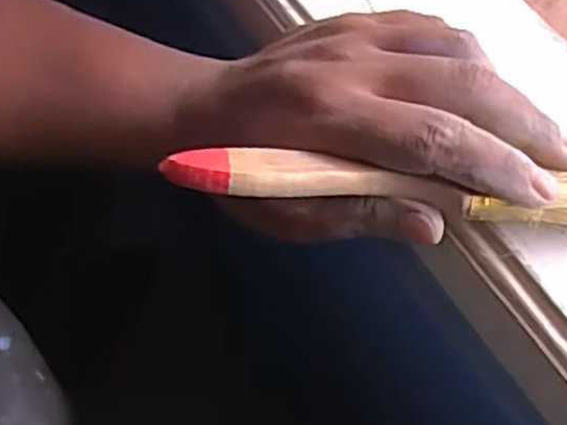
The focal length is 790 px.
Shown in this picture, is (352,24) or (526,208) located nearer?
(526,208)

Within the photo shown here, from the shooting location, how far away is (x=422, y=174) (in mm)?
278

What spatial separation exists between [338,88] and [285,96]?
0.067ft

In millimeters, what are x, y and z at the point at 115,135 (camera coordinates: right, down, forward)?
(-74, -33, 352)

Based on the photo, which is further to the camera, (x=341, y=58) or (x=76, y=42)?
(x=76, y=42)

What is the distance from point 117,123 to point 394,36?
0.125 m

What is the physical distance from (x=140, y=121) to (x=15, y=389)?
0.138m

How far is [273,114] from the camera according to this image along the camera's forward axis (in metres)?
0.292

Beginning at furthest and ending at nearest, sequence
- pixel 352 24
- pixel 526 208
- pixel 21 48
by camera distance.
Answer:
pixel 21 48 > pixel 352 24 > pixel 526 208

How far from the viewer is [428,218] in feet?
0.922

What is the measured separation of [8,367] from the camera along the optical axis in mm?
371

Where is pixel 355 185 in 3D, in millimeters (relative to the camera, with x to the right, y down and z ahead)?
(26, -9, 281)

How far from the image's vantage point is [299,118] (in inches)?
11.22

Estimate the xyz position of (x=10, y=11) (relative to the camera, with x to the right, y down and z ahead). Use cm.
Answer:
(-12.4, -9.1, 36.8)

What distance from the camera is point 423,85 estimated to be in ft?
0.928

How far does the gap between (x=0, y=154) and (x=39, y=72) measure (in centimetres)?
4.9

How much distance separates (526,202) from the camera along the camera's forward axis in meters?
0.270

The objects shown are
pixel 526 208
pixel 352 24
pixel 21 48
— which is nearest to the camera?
pixel 526 208

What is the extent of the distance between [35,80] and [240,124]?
0.346 ft

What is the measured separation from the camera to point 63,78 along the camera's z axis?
347mm

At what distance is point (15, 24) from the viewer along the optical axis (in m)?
0.361

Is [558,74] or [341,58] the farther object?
[558,74]

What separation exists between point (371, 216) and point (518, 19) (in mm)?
145
